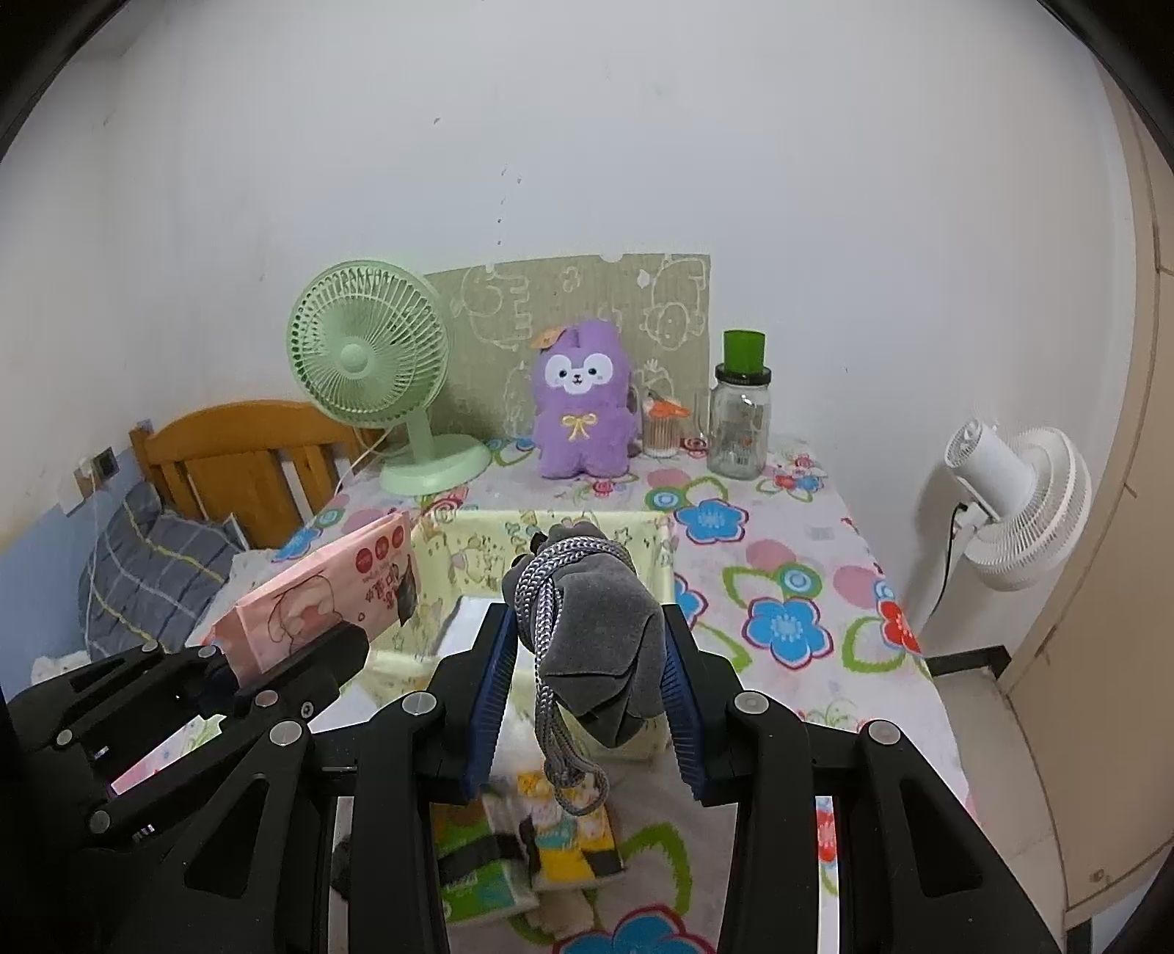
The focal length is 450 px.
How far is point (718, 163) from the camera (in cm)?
48.2
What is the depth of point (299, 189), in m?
0.532
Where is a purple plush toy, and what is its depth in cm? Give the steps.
Location: (585, 425)
Opposite edges: (534, 399), (627, 397)
Span in the image = sqrt((627 - 534)^2 + (399 - 397)^2) = 93 px
Real span: about 12.5 cm
Distance from the camera = focal length * real span / span in the image = 450 * 12.5 / 93 = 60.5 cm
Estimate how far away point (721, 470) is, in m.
0.578
